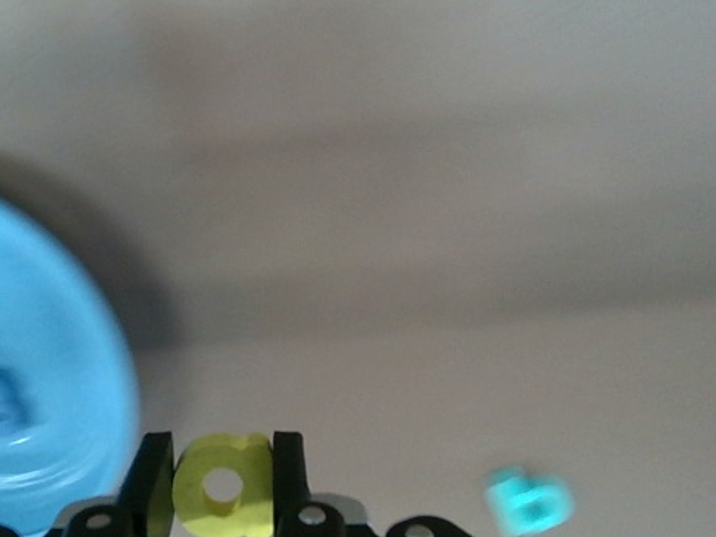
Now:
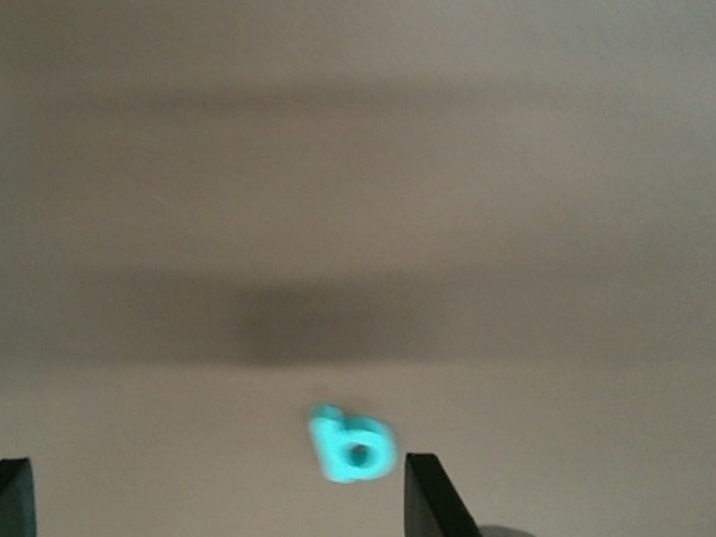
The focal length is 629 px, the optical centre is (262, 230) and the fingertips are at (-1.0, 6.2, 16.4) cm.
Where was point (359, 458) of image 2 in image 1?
[537, 512]
